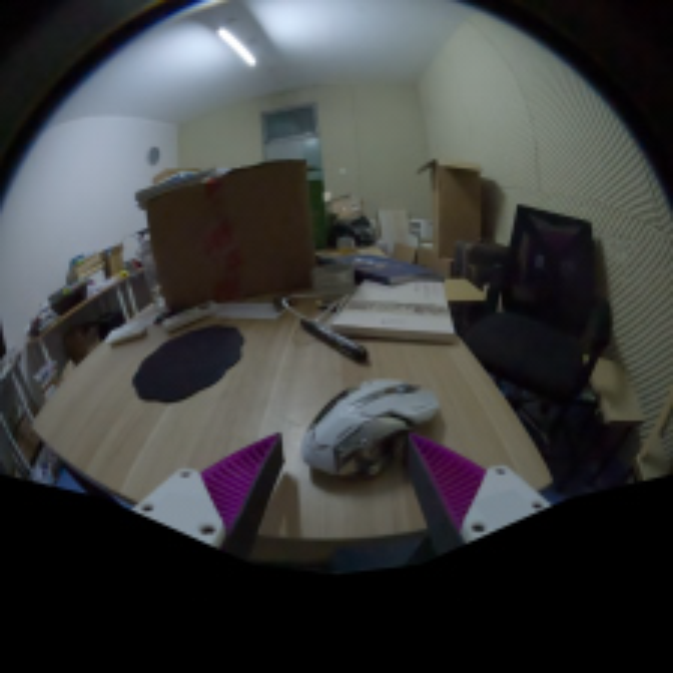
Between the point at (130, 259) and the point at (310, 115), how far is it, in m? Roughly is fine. They're about 3.12 m apart.
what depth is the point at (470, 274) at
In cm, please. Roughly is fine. I'd estimate 154 cm.
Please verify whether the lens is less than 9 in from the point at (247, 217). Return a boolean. false
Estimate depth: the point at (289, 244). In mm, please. Its depth is about 567 mm.
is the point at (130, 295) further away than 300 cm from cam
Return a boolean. false
